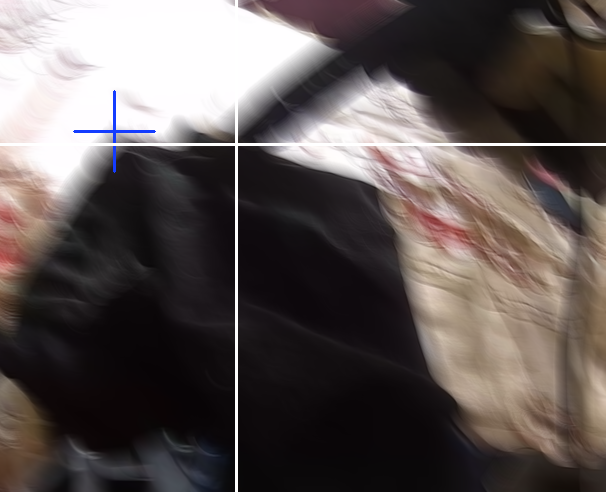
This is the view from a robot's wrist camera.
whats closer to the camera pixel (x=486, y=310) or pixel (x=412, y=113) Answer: pixel (x=486, y=310)
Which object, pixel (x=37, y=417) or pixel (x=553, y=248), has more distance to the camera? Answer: pixel (x=553, y=248)
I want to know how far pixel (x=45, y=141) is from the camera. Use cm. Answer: 28.0
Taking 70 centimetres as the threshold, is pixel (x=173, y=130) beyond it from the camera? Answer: No
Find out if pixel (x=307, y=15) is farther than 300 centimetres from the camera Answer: No
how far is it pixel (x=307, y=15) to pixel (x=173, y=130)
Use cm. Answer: 190.0
